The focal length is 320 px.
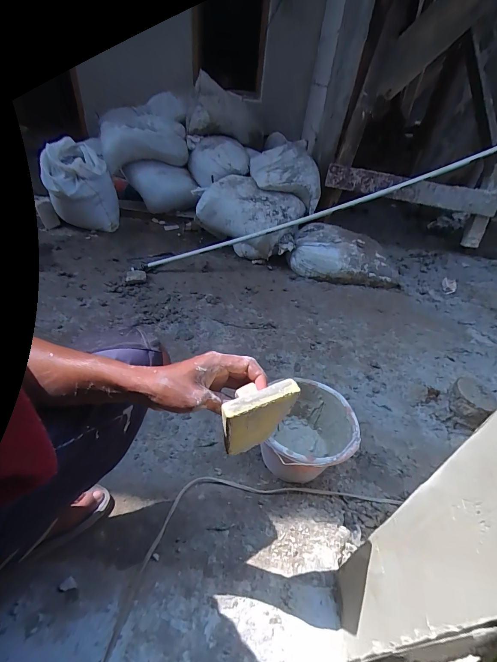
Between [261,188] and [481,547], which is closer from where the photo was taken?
[481,547]

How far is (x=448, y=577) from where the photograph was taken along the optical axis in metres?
0.298

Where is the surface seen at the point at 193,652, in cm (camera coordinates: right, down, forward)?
(-8.2, 48.2, 47.5)

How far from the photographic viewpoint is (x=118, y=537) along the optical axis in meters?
0.589

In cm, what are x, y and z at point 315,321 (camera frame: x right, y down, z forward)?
(26.8, -3.8, 125.8)

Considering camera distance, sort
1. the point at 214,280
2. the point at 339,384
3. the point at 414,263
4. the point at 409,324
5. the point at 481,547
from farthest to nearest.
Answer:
the point at 414,263, the point at 214,280, the point at 409,324, the point at 339,384, the point at 481,547

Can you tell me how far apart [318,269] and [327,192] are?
0.422m

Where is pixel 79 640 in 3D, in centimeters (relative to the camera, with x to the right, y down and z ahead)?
(-25.2, 46.1, 47.2)

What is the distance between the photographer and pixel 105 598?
509 millimetres

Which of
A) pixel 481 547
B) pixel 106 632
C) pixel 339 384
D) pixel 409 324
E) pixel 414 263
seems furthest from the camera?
pixel 414 263

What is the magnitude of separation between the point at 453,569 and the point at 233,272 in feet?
4.370

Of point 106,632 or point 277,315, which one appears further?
point 277,315

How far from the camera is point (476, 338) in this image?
124.3 cm

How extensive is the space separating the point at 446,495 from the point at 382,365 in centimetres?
83.8

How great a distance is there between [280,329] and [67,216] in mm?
1227

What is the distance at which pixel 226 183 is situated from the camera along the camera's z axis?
1.558m

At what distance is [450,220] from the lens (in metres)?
1.824

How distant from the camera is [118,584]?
52.4 cm

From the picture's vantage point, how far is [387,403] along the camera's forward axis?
0.983 metres

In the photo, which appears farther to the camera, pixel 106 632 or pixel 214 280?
pixel 214 280

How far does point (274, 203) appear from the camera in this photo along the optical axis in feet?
4.824

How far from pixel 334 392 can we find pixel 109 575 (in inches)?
22.92

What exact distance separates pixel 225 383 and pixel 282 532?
41.4 centimetres
